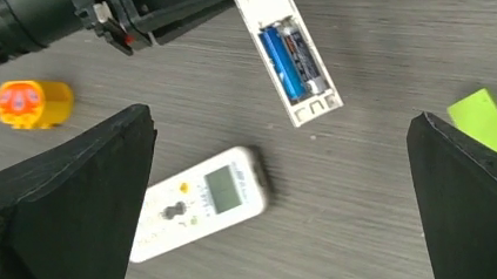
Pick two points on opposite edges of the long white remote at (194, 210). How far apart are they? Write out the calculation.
Physical size ≈ 4.8 cm
Opposite edges: (180, 174), (205, 236)
Size in the image = √((205 - 180)² + (236 - 174)²) = 67 px
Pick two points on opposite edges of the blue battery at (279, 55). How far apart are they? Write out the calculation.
Physical size ≈ 4.3 cm
Opposite edges: (266, 28), (300, 98)
Size in the image = √((300 - 266)² + (98 - 28)²) = 78 px
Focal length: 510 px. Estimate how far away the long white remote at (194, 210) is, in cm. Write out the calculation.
Distance = focal length × physical size / size in the image = 510 × 4.8 / 67 = 36.5 cm
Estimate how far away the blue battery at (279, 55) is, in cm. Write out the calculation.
Distance = focal length × physical size / size in the image = 510 × 4.3 / 78 = 28.1 cm
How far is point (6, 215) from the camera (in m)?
0.073
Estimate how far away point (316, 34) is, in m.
0.361
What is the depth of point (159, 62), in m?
0.422
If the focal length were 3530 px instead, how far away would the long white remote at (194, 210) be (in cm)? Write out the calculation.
Distance = focal length × physical size / size in the image = 3530 × 4.8 / 67 = 252.9 cm
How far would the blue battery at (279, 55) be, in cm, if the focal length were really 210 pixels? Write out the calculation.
Distance = focal length × physical size / size in the image = 210 × 4.3 / 78 = 11.6 cm
